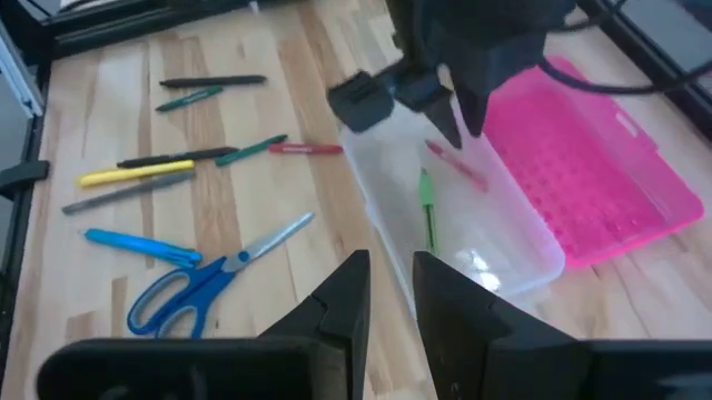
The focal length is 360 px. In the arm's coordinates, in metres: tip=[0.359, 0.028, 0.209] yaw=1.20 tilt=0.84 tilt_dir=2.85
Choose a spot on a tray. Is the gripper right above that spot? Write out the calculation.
Tray: pixel (445, 222)
Spot straight below the gripper: (393, 346)
Error right in the image ≈ 0.055 m
Error up in the image ≈ 0.112 m
Image right, in the arm's axes = (cos(yaw), sin(yaw)) = (cos(1.20), sin(1.20)) = (0.362, 0.932)
Image up, in the arm's axes = (-sin(yaw), cos(yaw)) = (-0.932, 0.362)
Move = error right × image right + error up × image up = 0.055 × (0.362, 0.932) + 0.112 × (-0.932, 0.362) = (-0.084, 0.092) m
New position = tip + move = (0.359, 0.028) + (-0.084, 0.092) = (0.275, 0.120) m
Length of the move = √((-0.084)² + 0.092²) = 0.125 m
Lined up (within 0.02 m)? 0.125 ≥ 0.02, so no
